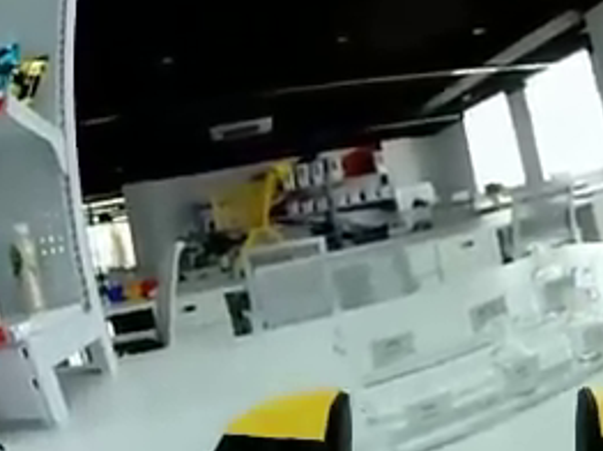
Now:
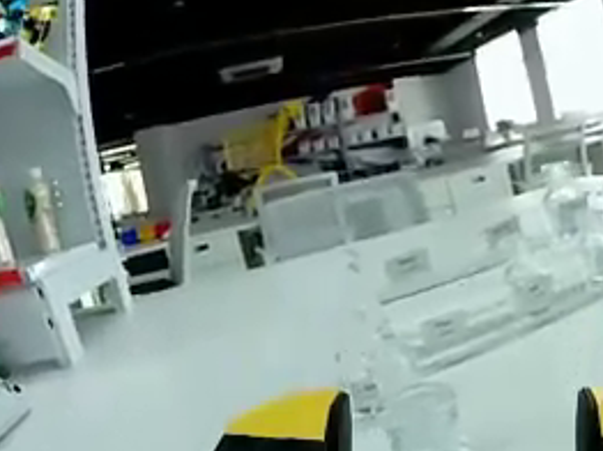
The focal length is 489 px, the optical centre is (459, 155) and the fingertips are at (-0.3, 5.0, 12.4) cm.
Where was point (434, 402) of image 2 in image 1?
out of view
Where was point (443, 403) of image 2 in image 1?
out of view
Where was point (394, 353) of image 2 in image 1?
[378, 444]
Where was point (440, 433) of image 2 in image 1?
out of view
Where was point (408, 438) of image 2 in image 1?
out of view
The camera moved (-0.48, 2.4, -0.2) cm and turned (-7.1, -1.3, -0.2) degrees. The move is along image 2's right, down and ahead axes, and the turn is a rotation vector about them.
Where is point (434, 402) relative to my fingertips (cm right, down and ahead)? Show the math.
Same point in image 1: out of view, so can't triangulate
Depth by eye ≈ 22.2 cm
Right of the camera ≈ -1.3 cm
Down from the camera ≈ 12.3 cm
From the fingertips = (right, down, depth) - fingertips = (-1.3, 12.3, 22.2) - (-0.3, 5.0, 12.4) = (-1.0, 7.3, 9.8) cm
Between the fingers? no
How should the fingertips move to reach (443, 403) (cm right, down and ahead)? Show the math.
Same point in image 1: out of view, so can't triangulate
Depth by eye ≈ 22.1 cm
Right of the camera ≈ -0.8 cm
Down from the camera ≈ 12.3 cm
From the fingertips = (right, down, depth) - fingertips = (-0.8, 12.3, 22.1) - (-0.3, 5.0, 12.4) = (-0.5, 7.3, 9.7) cm
Between the fingers? no
